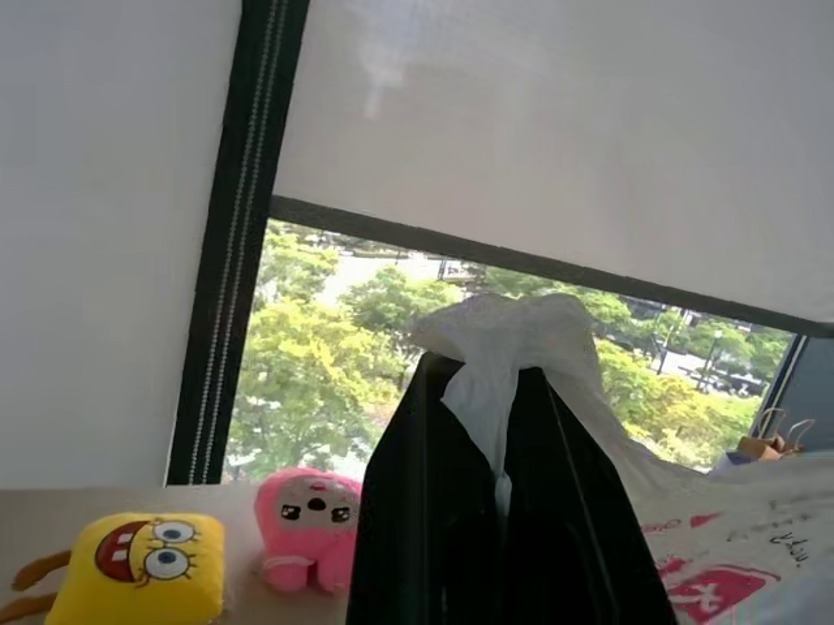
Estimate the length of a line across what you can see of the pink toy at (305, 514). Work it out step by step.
True size ≈ 9.7 cm
Endpoints: (296, 590), (311, 467)
Apparent size = sqrt((311 - 296)^2 + (590 - 467)^2) = 124 px
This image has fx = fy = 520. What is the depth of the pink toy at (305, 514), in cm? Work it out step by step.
Distance = focal length * true size / apparent size = 520 * 9.7 / 124 = 40.7 cm
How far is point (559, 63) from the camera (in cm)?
73.0
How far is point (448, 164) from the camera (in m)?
0.73
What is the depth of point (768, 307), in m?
1.01
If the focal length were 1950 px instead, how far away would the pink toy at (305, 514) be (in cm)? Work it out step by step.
Distance = focal length * true size / apparent size = 1950 * 9.7 / 124 = 152.5 cm
